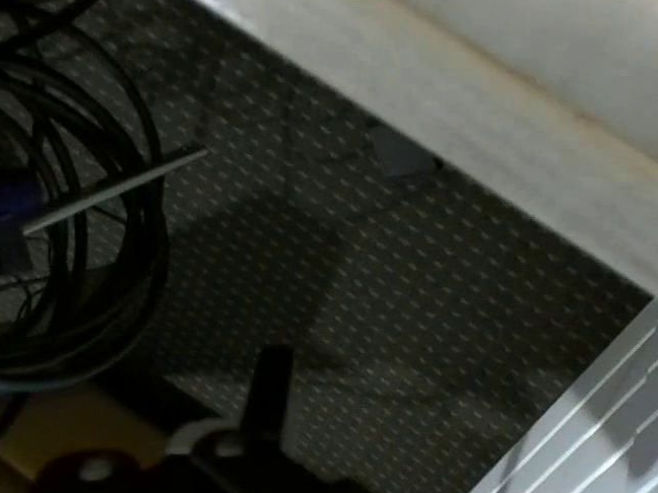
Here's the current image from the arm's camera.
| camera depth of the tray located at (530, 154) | 126mm. |
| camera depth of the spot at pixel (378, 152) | 900mm. |
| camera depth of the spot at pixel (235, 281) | 1124mm. |
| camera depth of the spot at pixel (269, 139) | 987mm. |
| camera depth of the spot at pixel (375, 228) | 973mm. |
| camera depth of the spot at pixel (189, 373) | 1257mm. |
